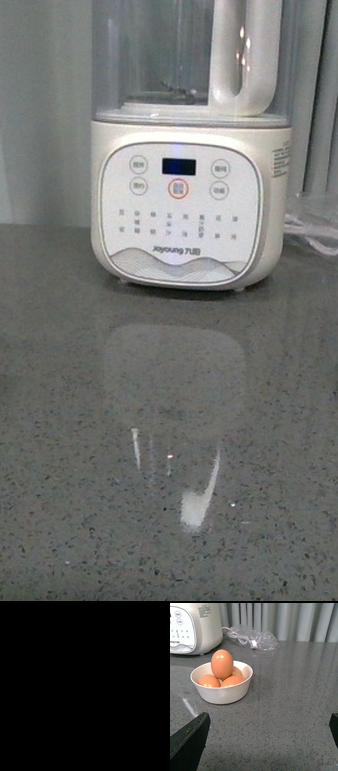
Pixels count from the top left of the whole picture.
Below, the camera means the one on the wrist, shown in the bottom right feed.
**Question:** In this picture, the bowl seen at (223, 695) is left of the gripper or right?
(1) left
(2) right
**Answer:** (1) left

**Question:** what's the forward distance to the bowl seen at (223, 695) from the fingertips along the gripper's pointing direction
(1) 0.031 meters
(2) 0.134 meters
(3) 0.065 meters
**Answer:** (2) 0.134 meters

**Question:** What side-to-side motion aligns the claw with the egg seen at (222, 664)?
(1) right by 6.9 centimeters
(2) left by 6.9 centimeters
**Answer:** (2) left by 6.9 centimeters

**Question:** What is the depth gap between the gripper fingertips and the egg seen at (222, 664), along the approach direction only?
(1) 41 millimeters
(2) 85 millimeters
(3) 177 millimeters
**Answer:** (3) 177 millimeters

